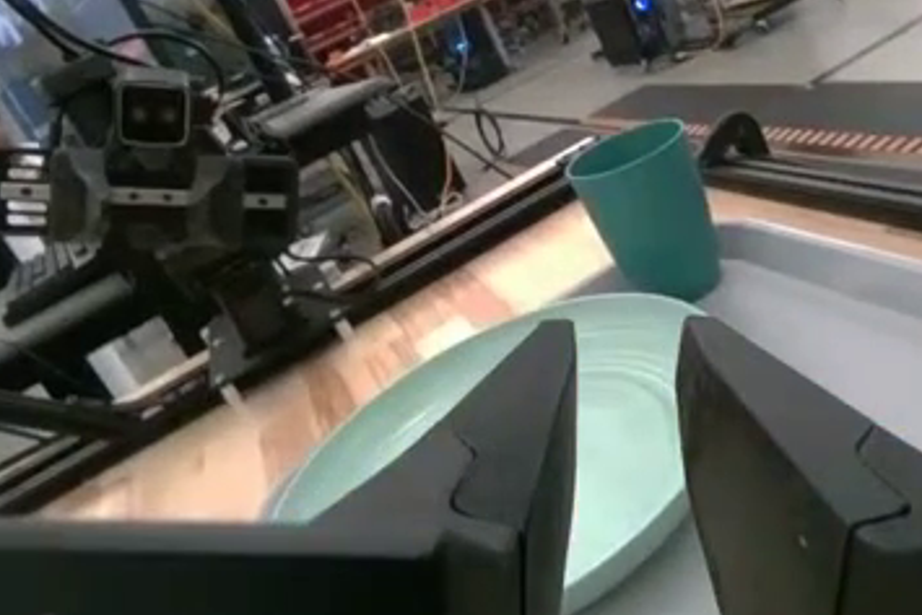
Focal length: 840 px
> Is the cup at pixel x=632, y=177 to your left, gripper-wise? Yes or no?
No
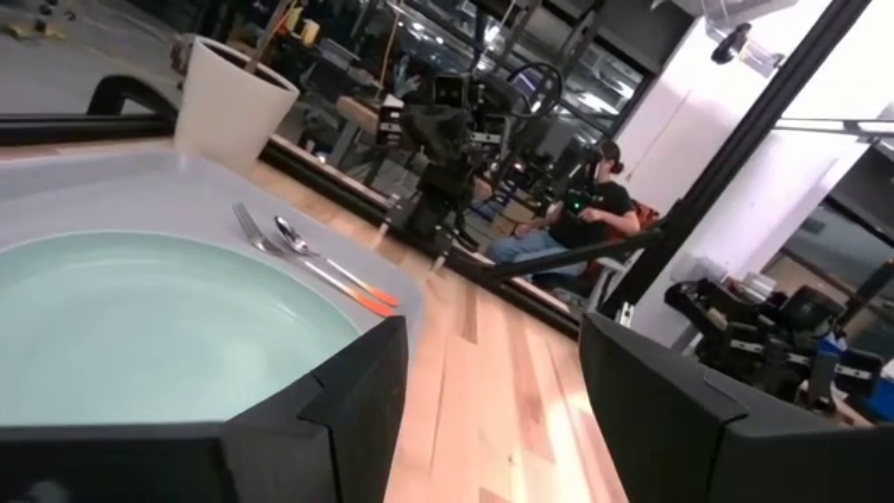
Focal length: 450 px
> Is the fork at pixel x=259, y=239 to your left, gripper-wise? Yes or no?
Yes
